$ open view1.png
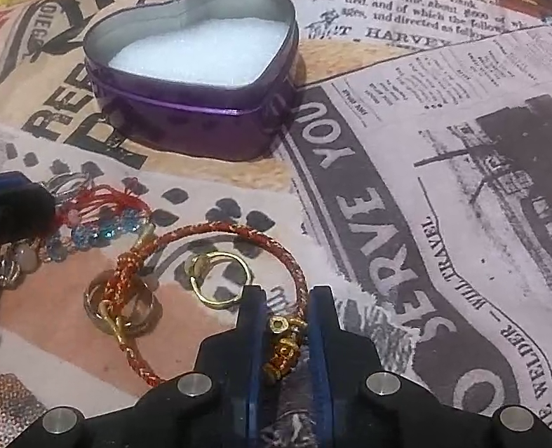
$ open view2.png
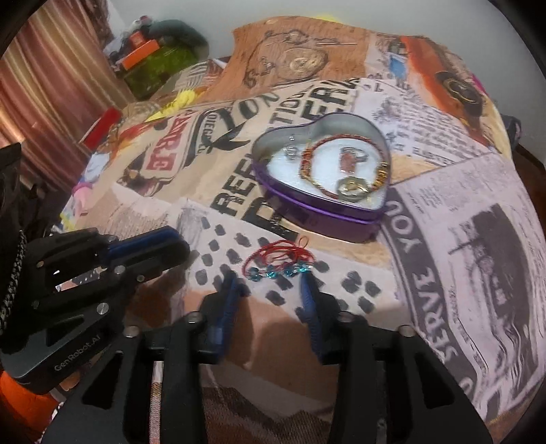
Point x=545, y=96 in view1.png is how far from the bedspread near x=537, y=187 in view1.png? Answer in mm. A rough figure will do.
66 mm
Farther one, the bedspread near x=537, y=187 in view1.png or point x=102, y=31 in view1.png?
Point x=102, y=31 in view1.png
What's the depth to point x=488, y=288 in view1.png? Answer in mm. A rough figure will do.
128 mm
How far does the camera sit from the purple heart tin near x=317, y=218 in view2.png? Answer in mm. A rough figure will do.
125 mm
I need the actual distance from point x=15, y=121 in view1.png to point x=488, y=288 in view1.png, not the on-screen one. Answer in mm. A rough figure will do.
213 mm
